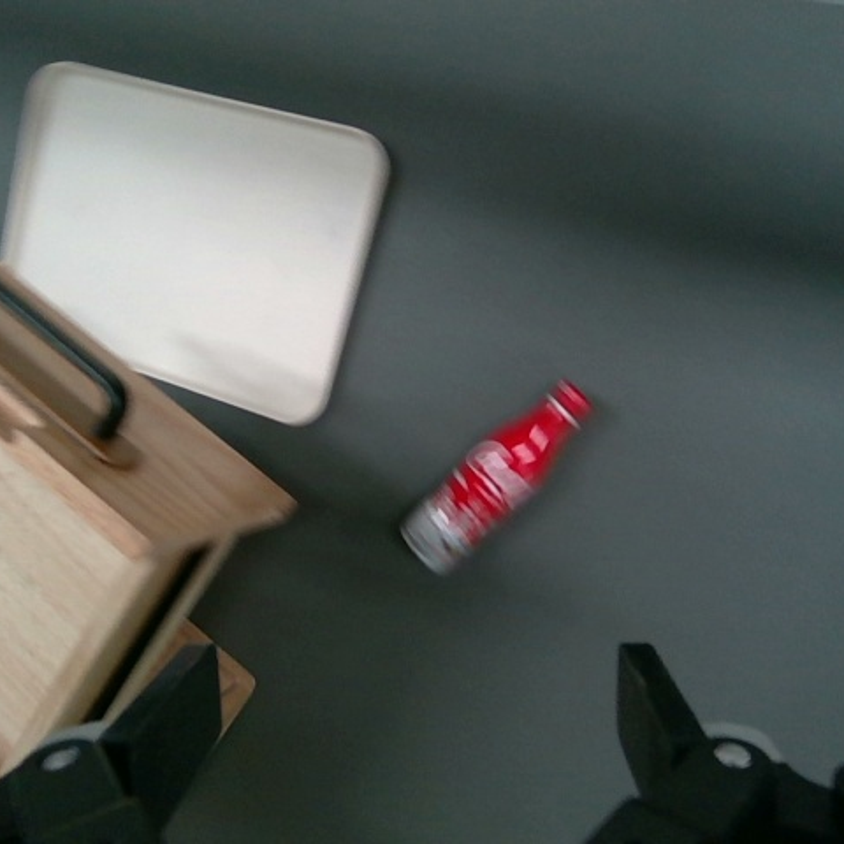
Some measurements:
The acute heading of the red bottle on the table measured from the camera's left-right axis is 47 degrees.
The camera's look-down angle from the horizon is 73 degrees.
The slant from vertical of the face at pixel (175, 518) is 5 degrees.
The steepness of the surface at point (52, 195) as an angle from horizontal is 0 degrees.
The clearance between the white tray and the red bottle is 132 mm.
